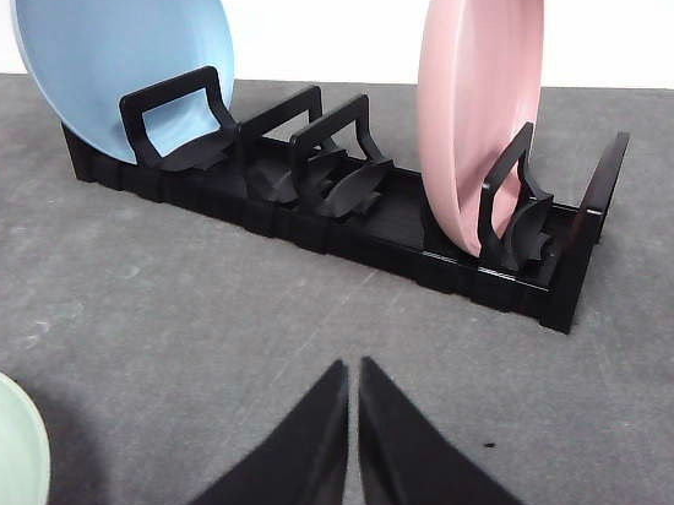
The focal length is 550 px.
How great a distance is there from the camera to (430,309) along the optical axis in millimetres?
329

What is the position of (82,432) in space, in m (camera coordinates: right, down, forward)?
(-0.116, 0.082, 0.259)

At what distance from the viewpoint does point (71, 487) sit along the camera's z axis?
236 millimetres

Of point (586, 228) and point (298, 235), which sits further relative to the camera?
point (298, 235)

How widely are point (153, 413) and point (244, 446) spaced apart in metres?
0.049

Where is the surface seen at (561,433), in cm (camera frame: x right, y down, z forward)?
(10.4, 8.3, 25.5)

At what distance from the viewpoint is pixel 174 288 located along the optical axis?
34.7cm

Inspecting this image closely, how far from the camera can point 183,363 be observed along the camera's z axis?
29.4 centimetres

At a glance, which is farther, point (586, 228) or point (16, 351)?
point (16, 351)

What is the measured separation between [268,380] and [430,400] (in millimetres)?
82

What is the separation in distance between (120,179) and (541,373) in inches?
13.61

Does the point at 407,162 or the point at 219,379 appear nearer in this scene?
the point at 219,379

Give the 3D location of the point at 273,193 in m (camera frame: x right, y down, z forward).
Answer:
(-0.045, -0.042, 0.395)

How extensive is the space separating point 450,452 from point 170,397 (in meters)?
0.218

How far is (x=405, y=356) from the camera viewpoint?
29.7cm

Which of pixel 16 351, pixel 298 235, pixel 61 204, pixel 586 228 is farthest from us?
pixel 61 204

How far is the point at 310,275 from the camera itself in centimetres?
35.8

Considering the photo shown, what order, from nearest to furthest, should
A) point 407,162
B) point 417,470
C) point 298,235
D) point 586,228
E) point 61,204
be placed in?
1. point 417,470
2. point 586,228
3. point 298,235
4. point 61,204
5. point 407,162

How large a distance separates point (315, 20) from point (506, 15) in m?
0.350

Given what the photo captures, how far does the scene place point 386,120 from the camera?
0.586m

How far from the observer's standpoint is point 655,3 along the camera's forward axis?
0.618m

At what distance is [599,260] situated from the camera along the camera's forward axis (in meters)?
0.371

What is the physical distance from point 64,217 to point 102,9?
16.5 cm
